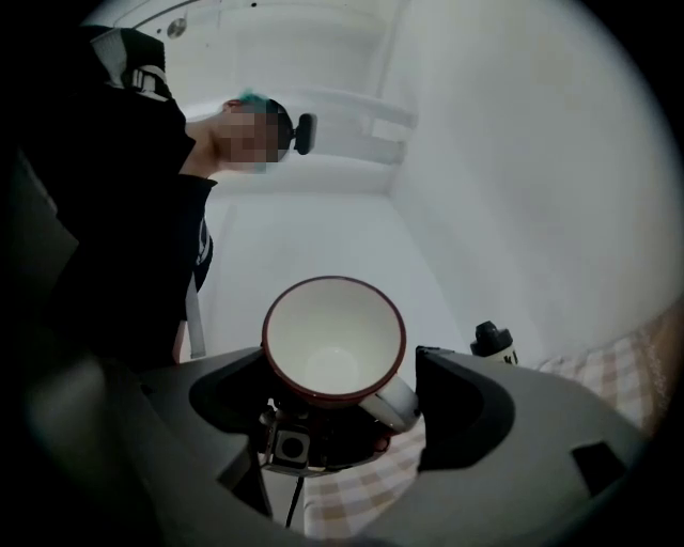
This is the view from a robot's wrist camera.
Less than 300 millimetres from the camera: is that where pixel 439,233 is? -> No
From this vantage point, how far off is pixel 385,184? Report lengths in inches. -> Approx. 37.5 inches
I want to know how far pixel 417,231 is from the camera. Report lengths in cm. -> Approx. 77.1 centimetres
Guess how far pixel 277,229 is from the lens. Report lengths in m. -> Approx. 0.714 metres
